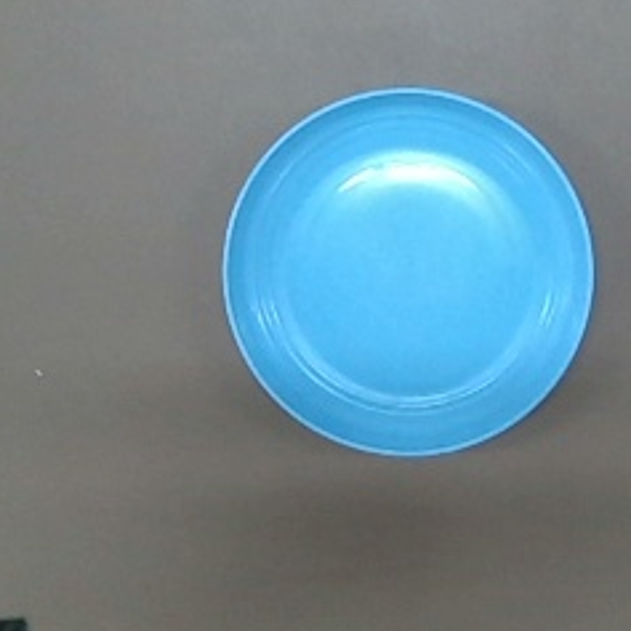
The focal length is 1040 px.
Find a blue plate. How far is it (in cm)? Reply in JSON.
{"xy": [406, 240], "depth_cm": 56.8}
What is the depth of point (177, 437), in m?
0.589
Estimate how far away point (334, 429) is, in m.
0.564
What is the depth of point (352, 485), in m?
0.588
